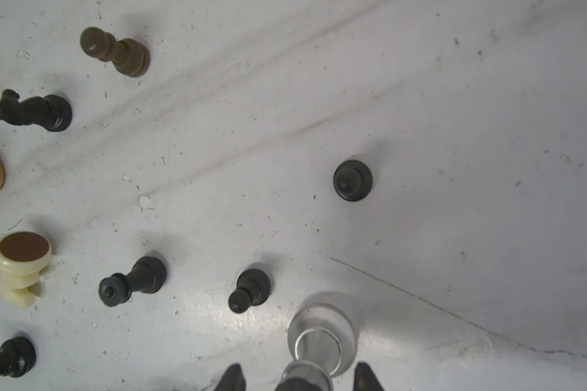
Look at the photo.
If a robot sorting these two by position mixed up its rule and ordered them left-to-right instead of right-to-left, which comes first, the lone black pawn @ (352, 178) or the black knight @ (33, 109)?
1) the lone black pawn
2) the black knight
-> 2
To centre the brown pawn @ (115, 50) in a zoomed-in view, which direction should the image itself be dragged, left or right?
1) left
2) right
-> 2
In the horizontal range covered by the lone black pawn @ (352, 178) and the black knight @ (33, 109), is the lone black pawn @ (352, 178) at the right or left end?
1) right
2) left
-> 1
